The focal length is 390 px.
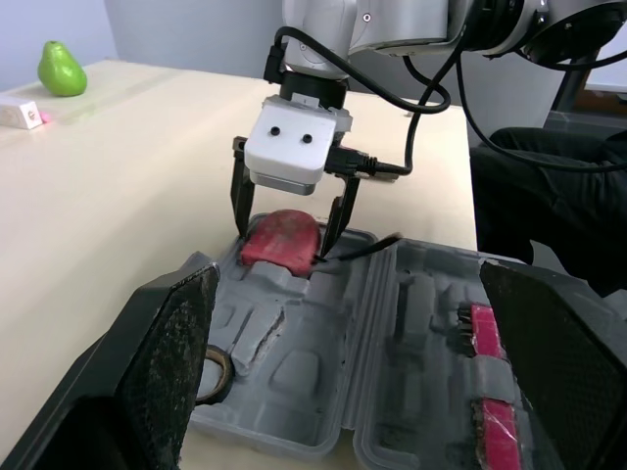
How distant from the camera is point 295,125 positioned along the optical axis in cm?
23.5

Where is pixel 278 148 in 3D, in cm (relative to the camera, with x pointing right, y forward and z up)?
(-2.2, 22.7, 5.3)

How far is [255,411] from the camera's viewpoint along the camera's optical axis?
21.1cm

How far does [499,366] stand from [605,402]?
0.608ft

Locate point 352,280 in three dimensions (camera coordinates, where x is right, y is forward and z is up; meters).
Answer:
(0.027, 0.291, -0.032)

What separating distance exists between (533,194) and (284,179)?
0.756m

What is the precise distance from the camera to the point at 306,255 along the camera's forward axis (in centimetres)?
31.0

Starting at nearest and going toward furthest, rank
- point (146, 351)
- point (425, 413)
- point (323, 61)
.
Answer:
point (146, 351) → point (425, 413) → point (323, 61)

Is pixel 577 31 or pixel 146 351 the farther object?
pixel 577 31

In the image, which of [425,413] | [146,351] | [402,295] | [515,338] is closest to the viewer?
[146,351]

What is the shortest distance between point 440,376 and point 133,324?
0.205 m

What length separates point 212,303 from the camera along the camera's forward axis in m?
0.098

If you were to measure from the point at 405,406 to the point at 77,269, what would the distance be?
27.3cm

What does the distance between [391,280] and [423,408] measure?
9.9 cm

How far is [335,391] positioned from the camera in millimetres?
216

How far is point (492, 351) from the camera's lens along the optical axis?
0.235m

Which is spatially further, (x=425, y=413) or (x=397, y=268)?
(x=397, y=268)

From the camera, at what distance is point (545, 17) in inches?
10.30

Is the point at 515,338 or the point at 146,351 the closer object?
the point at 146,351

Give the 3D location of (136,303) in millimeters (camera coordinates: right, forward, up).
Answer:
(-33, 71, -12)

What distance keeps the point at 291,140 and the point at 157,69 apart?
0.717 meters

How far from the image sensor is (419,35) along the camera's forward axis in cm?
23.2

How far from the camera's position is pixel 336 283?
0.962 ft
